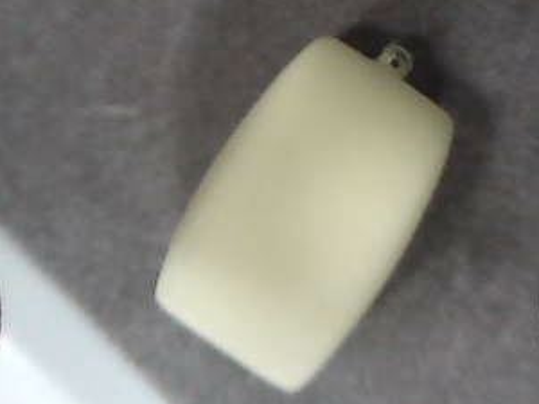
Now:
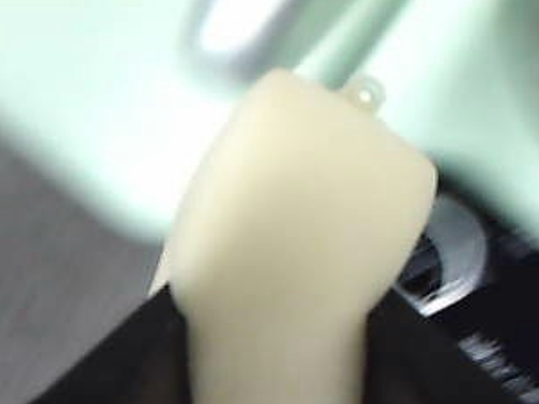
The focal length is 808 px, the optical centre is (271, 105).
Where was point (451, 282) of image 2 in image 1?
out of view
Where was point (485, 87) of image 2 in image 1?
out of view
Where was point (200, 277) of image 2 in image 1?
moved
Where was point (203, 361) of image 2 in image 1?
moved
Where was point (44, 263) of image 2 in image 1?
out of view
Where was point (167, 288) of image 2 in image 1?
on the gripper
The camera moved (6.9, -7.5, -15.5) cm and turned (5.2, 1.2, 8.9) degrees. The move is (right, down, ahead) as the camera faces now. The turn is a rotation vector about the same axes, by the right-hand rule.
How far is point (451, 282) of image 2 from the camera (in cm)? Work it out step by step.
Same point in image 1: out of view, so can't triangulate
Estimated depth ≈ 22.6 cm
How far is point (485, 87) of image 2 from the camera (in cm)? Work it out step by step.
Same point in image 1: out of view, so can't triangulate
Estimated depth ≈ 23.7 cm
